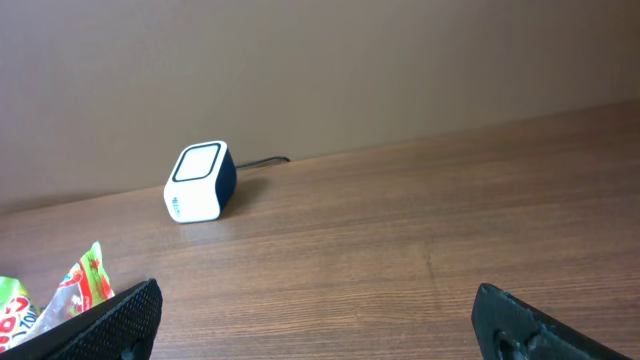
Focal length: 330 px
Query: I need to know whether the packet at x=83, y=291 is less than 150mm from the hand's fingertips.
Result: no
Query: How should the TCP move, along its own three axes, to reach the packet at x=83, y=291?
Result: 253mm to the left, 183mm down, 190mm forward
